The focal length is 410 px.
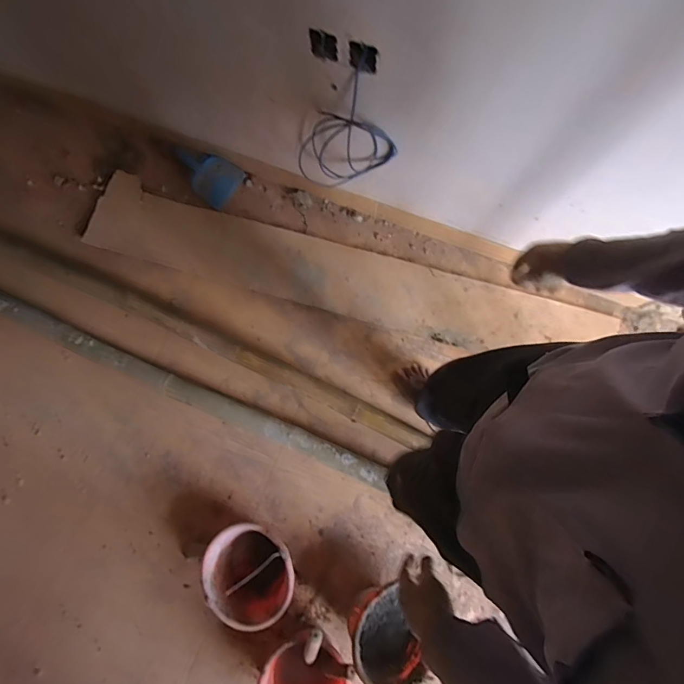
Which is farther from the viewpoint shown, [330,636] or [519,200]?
[330,636]

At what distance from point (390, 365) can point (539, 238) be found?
1.865 feet

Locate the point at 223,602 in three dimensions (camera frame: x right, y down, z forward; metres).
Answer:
(-0.308, 0.676, 1.072)

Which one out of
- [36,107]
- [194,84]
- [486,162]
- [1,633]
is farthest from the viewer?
[36,107]

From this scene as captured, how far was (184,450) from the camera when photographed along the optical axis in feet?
4.245

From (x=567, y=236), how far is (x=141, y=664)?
170.3 cm

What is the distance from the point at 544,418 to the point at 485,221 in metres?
1.010

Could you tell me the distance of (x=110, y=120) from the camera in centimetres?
146.5

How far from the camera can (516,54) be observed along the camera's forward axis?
70.1cm

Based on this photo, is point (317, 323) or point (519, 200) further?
point (317, 323)

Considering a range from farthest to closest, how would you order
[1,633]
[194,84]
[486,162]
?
[1,633] → [194,84] → [486,162]

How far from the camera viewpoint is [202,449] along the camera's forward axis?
1.292m

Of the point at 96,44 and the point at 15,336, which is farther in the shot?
the point at 15,336

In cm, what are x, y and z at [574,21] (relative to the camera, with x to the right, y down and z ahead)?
(34.4, -47.4, 61.3)

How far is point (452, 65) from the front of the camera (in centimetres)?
76.4

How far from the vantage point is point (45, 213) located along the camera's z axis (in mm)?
1424

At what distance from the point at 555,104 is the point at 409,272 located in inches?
25.99

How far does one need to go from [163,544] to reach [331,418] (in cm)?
63.2

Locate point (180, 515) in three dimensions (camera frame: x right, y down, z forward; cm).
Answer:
(-49.8, 53.3, 127.3)

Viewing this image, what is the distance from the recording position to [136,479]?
4.223ft

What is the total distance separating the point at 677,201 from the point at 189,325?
1.294 meters

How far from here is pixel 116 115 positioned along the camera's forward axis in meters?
1.435

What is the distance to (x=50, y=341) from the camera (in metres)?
1.320
